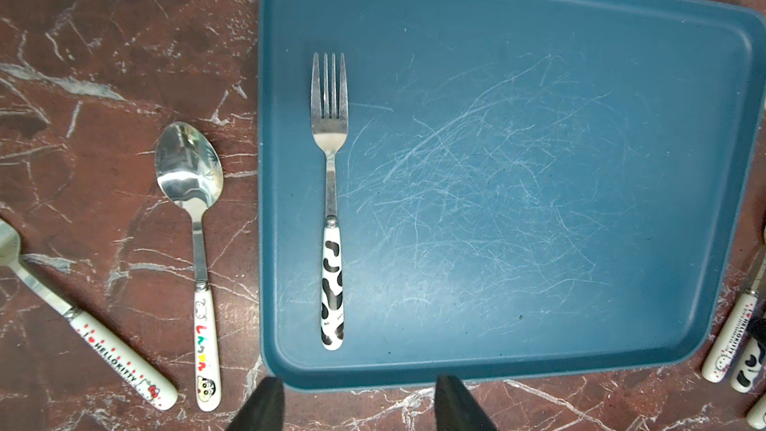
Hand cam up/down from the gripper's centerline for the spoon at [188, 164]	up
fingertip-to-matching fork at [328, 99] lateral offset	left by 2 cm
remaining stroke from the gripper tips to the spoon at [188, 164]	12 cm
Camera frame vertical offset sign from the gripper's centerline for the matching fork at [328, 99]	up
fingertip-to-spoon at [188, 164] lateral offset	left by 10 cm
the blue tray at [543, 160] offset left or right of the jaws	right by 14 cm
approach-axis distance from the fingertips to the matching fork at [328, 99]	15 cm
